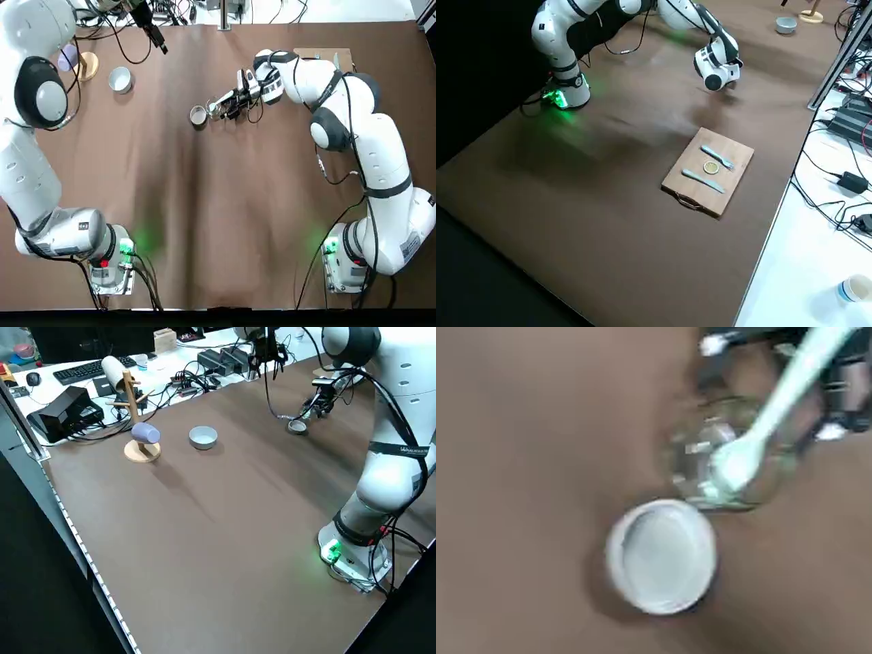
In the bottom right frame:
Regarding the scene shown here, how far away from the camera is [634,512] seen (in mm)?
432

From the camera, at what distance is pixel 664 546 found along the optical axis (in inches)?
17.63

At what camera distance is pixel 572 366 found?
436 mm

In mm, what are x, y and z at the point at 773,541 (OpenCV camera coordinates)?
(99, 44, 514)

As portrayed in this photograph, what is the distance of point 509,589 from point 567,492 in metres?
0.080

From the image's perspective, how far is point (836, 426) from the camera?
1.537 ft

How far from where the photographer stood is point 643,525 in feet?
1.440

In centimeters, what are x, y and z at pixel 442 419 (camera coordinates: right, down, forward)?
(-14.1, -4.8, 38.6)

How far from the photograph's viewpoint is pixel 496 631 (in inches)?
15.41

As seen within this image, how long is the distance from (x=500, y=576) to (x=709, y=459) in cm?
16.8

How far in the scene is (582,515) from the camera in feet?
1.409

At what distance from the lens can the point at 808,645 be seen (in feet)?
1.716

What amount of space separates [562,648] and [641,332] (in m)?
0.247

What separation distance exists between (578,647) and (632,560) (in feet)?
0.243

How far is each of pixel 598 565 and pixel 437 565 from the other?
11.7 centimetres

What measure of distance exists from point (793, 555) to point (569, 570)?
0.205 m

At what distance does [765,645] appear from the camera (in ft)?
1.644

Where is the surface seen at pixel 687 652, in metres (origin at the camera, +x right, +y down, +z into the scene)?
(0.025, 0.127, 0.463)
